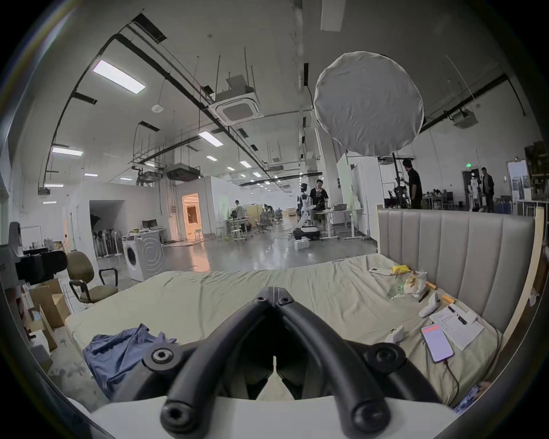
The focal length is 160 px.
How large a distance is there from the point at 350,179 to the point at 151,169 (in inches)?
328.45

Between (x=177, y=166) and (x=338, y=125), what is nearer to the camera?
(x=338, y=125)

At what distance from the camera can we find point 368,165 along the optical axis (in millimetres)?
2753

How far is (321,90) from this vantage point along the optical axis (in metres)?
0.913

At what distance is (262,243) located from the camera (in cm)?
482.7

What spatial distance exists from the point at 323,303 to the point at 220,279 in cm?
75.4

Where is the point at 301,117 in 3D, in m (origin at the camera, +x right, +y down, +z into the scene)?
(1.161, -4.492, 6.168)

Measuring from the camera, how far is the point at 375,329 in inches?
15.82

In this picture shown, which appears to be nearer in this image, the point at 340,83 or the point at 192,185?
the point at 340,83

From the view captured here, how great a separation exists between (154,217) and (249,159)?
562.4 centimetres

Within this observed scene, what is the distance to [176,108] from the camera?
4.317 metres

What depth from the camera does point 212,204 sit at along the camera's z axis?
7.132m

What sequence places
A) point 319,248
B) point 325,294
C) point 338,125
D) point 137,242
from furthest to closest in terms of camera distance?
point 319,248, point 137,242, point 338,125, point 325,294

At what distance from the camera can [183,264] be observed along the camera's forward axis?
3380 mm

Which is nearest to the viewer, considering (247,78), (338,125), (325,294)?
(325,294)

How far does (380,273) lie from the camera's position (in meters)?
0.782

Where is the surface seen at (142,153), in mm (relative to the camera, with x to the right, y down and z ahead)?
(-6700, -3366, 5994)

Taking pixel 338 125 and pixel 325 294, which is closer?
pixel 325 294

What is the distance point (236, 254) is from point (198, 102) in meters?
3.807

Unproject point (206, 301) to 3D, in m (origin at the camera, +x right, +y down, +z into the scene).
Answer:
(-0.377, 0.447, 0.768)

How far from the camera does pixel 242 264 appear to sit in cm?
307.6

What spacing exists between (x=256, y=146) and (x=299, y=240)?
268.33 inches

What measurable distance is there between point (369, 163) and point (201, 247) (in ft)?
18.522
